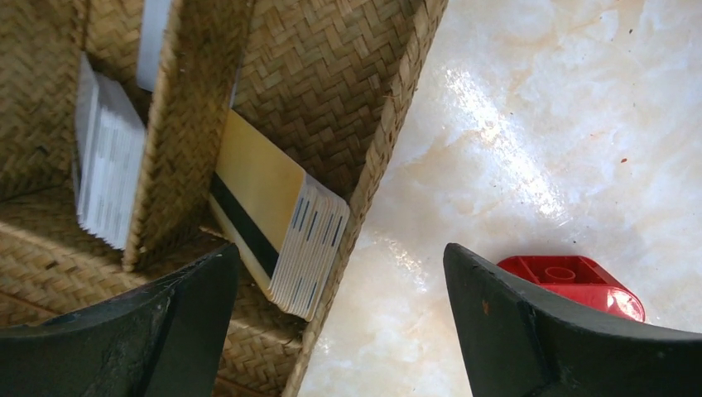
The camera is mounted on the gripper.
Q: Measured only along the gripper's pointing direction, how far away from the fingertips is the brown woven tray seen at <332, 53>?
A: 9 cm.
